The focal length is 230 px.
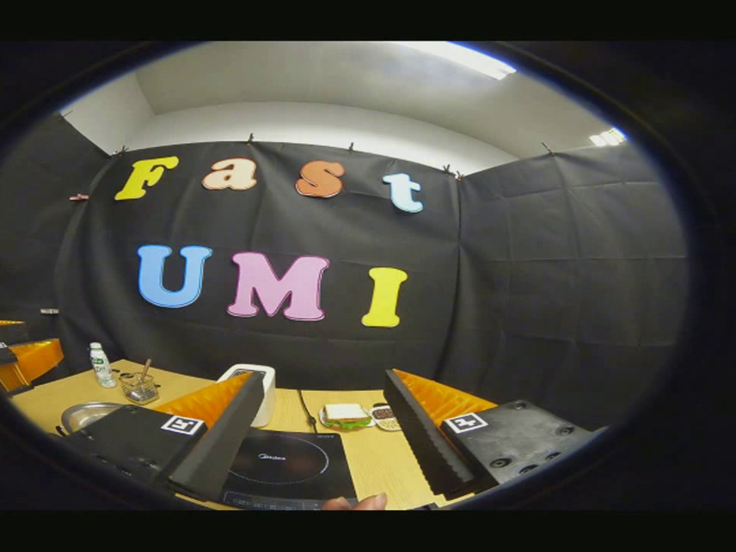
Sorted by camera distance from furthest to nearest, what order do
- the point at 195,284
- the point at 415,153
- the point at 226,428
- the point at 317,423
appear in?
the point at 415,153
the point at 195,284
the point at 317,423
the point at 226,428

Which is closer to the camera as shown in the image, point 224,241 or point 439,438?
point 439,438

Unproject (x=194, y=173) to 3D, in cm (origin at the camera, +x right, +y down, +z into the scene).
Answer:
(-68.0, -52.1, 65.7)

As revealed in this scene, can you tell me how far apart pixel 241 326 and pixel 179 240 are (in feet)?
1.474

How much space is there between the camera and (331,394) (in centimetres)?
69.2

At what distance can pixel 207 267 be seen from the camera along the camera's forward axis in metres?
0.667

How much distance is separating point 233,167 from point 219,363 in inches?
34.47

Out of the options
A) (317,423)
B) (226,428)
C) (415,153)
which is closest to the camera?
(226,428)

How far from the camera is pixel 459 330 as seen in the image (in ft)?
2.929

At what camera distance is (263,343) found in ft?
2.320

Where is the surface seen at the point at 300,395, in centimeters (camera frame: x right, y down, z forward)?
(-20.2, 43.8, 63.6)

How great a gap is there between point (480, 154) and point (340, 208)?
1.171m

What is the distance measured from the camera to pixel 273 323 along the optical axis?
724 mm

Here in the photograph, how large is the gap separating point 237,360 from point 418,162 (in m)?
1.260

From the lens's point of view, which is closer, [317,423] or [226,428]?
[226,428]

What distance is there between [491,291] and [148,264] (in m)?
1.360

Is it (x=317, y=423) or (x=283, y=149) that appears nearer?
(x=317, y=423)

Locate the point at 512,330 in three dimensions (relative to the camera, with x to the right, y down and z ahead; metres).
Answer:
(0.557, 0.203, 0.701)

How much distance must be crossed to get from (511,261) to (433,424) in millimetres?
877

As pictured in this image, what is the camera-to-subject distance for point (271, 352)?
2.340ft

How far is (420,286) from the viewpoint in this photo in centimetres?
89.9

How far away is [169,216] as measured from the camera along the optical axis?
2.038 ft

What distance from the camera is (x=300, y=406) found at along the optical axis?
55.9 centimetres
